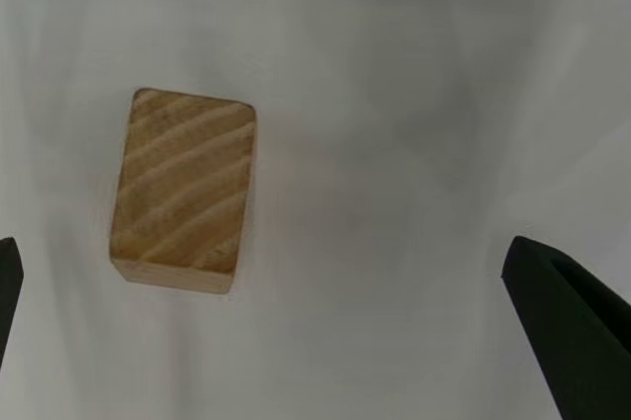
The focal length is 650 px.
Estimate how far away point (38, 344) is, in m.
0.174
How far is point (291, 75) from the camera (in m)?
0.124
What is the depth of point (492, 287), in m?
0.149
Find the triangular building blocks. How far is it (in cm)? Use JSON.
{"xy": [183, 189], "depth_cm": 12.6}
